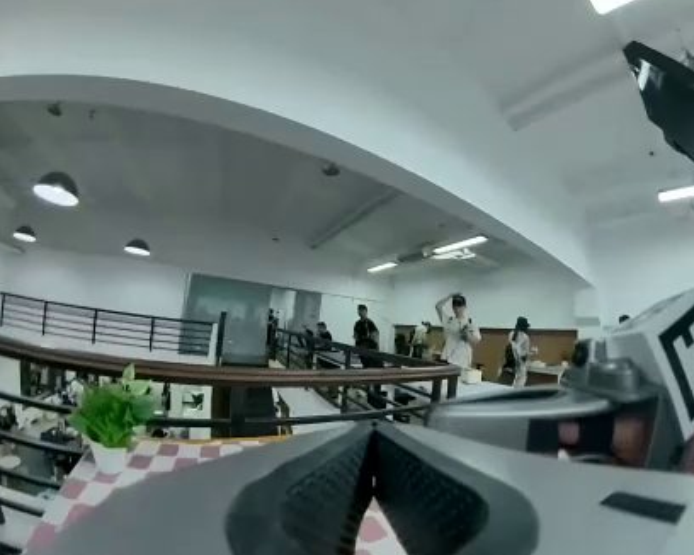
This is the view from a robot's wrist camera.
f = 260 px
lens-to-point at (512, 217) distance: 2.03 metres
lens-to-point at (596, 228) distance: 3.28 metres
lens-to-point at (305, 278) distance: 5.55 metres
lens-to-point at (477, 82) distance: 2.04 metres
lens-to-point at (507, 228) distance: 2.01 metres
